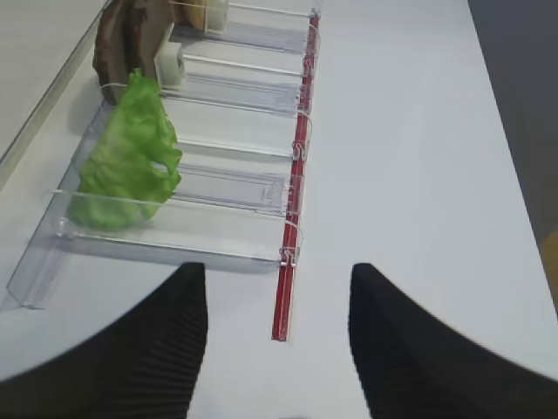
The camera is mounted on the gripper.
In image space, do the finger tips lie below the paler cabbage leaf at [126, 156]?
yes
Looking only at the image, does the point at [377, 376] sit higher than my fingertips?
no
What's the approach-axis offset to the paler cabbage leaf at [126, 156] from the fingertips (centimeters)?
around 17.9 centimeters
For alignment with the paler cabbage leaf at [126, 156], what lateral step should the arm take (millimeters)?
left: 105 millimeters
